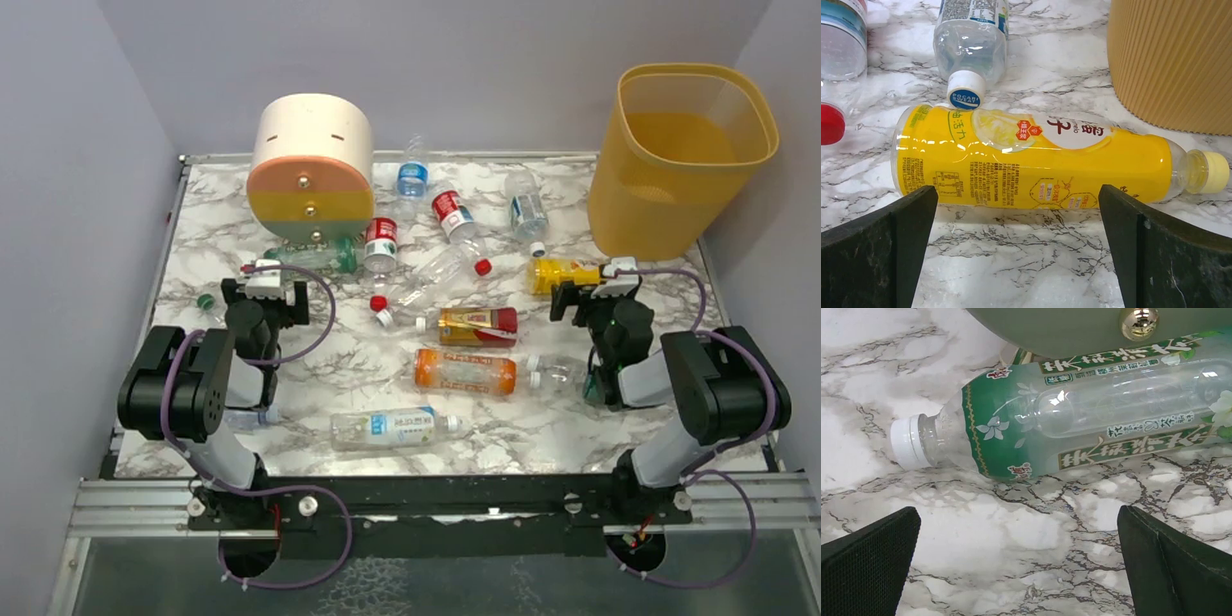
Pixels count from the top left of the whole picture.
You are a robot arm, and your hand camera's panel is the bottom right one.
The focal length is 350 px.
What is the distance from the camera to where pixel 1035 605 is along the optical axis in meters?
0.181

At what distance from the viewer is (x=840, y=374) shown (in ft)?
0.952

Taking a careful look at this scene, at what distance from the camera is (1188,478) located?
20.9 cm

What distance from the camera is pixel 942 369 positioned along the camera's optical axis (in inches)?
11.04

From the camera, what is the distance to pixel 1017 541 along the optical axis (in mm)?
200

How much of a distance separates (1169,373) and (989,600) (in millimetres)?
149

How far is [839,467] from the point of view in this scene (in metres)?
0.241

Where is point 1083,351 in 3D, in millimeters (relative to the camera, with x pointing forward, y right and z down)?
(224, 37, -71)

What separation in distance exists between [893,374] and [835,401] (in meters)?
0.048

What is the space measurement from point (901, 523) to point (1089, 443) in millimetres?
98

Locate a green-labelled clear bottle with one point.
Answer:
(1124, 406)

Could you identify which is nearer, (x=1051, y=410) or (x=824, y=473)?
(x=1051, y=410)

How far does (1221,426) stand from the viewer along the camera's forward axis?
7.11 inches

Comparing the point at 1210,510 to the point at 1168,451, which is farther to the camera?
the point at 1168,451

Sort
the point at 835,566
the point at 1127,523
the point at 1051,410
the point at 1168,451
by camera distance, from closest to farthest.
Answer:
the point at 835,566 < the point at 1127,523 < the point at 1051,410 < the point at 1168,451

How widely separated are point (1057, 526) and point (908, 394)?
0.509 feet

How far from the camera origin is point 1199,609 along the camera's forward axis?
80 mm

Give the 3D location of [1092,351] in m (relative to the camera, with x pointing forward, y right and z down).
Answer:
(0.223, 0.042, -0.071)
